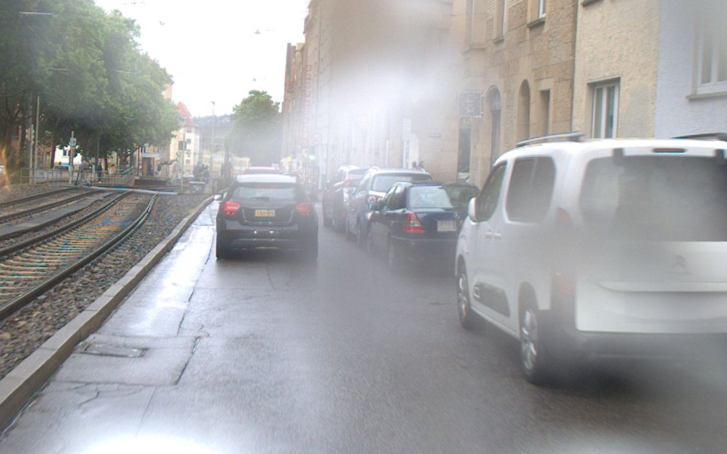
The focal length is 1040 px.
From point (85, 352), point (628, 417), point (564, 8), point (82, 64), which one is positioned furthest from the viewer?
point (82, 64)

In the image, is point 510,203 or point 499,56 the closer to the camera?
point 510,203

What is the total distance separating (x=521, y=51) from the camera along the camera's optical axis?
26.7 m

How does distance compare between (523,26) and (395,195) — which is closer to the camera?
(395,195)

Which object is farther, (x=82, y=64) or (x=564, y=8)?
(x=82, y=64)

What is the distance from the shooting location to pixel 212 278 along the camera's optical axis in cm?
1476

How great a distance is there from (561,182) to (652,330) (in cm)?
115

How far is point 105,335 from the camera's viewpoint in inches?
372

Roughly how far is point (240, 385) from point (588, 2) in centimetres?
1624

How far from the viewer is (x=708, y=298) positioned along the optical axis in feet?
24.4

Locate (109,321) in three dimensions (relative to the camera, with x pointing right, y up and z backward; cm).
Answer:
(-257, -91, -1042)

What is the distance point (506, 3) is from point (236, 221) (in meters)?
15.1

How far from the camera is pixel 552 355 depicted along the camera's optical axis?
766 cm

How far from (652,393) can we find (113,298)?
601cm

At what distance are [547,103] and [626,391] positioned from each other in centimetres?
1808

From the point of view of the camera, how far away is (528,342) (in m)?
8.20

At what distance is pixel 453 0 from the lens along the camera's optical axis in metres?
47.6

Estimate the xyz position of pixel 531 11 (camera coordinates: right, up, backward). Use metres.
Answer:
(4.16, 5.11, -25.94)

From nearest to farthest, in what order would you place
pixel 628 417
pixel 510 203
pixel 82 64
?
pixel 628 417 → pixel 510 203 → pixel 82 64

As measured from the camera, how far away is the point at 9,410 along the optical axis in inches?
235

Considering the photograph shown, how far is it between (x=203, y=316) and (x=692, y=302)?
16.9ft

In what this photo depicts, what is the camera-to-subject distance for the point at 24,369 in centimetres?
695

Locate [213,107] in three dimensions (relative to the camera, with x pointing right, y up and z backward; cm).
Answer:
(-873, 664, -5980)
